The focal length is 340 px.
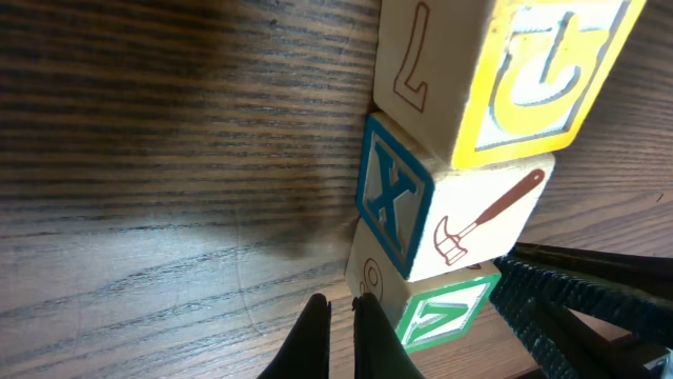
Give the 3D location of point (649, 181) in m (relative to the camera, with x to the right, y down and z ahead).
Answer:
(0.151, -0.004, 0.164)

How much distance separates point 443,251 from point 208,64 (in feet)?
0.196

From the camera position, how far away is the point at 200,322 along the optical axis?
4.12 inches

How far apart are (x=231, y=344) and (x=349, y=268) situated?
0.161 ft

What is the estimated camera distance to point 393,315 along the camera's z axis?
8.8 centimetres

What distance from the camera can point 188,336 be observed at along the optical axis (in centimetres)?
10.7

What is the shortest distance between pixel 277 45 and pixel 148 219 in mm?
48

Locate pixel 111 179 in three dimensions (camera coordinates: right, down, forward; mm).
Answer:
(-46, -2, 69)

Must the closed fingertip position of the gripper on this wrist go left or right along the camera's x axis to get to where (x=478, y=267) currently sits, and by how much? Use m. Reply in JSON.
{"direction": "right", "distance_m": 0.038}

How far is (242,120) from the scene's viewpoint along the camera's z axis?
7.2 cm

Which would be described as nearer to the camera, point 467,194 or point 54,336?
point 467,194

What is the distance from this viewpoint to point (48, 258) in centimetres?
7.4

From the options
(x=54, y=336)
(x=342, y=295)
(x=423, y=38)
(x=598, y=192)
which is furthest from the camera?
(x=598, y=192)

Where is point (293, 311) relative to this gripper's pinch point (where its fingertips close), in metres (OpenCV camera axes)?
(-0.014, 0.008, 0.024)

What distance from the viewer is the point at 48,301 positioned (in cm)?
8.0

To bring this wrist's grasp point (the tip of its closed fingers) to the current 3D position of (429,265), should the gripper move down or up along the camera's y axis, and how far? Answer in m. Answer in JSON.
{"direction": "up", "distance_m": 0.017}

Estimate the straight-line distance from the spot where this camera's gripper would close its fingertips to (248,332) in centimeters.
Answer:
3.9

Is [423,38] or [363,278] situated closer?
[423,38]

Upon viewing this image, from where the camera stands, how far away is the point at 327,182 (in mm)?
90

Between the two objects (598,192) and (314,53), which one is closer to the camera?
(314,53)

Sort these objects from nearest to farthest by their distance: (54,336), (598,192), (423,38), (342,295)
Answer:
1. (423,38)
2. (54,336)
3. (342,295)
4. (598,192)

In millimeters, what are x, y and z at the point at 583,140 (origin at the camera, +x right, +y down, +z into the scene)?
(89, -18, 122)

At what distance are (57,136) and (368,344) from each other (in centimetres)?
7.0

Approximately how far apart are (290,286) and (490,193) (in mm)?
70

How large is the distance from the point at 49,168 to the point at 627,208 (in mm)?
232

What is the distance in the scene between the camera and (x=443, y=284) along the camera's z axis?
0.083 meters

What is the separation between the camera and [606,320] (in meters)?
0.080
